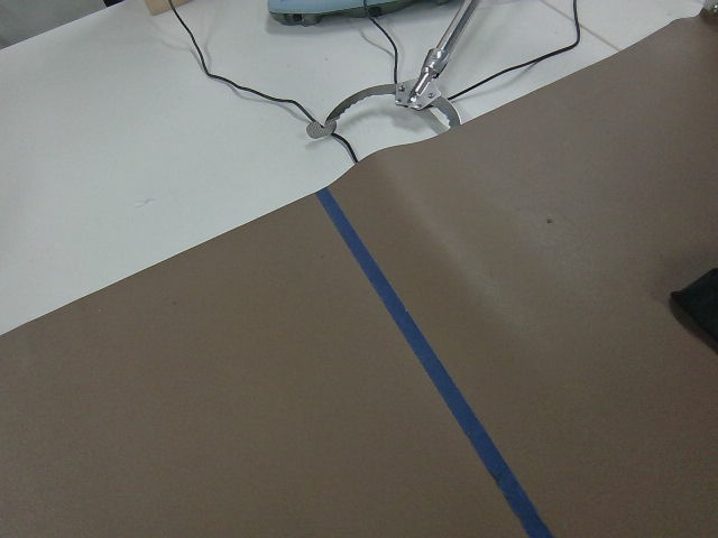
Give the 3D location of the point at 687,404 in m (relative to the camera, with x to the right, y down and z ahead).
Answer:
(0.171, 0.069, 0.271)

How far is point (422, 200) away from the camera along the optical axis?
1.242 ft

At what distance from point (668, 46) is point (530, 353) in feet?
1.027

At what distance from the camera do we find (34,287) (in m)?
0.528

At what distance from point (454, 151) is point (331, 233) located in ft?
0.385

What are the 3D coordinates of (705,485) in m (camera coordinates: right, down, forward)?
(0.166, 0.103, 0.249)

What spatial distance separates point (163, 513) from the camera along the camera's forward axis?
282 mm

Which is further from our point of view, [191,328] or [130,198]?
[130,198]

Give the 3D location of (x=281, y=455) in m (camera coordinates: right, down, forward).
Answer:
(-0.044, 0.102, 0.290)

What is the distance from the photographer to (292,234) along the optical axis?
0.379 meters

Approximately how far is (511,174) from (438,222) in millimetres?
69

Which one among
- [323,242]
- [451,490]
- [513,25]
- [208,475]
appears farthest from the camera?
[513,25]

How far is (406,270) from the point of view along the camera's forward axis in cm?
34.6

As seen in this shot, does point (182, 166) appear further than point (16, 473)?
Yes

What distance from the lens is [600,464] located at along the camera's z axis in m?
0.261

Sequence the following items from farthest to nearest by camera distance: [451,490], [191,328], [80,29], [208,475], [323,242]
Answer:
1. [80,29]
2. [323,242]
3. [191,328]
4. [208,475]
5. [451,490]

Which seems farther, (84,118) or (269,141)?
(84,118)

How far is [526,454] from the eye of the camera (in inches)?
10.63

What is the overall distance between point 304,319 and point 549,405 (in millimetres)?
154

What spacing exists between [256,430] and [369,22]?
604mm

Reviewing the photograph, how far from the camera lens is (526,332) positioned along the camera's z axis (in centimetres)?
30.8

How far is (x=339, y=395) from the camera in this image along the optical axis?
0.305m

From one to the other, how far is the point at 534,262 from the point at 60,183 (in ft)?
1.819
